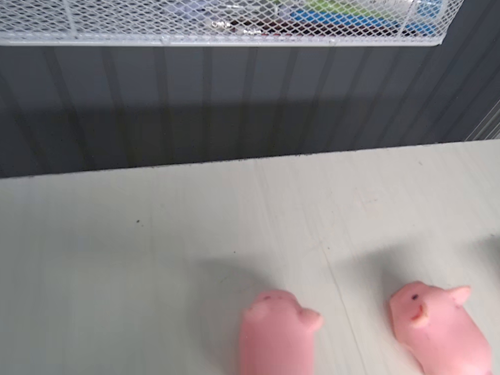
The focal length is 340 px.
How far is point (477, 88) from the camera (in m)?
0.616
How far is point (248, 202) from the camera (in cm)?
19.3
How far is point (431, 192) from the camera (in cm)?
22.2
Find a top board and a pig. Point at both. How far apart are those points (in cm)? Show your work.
Top board: pixel (5, 312), depth ≈ 14.3 cm
Pig: pixel (436, 329), depth ≈ 14.8 cm
Offset in the image plane ≈ 18.5 cm
Depth offset = 14.8 - 14.3 = 0.5 cm
Distance = √(offset in the image plane² + depth offset²) = √(18.5² + 0.5²) = 18.5 cm
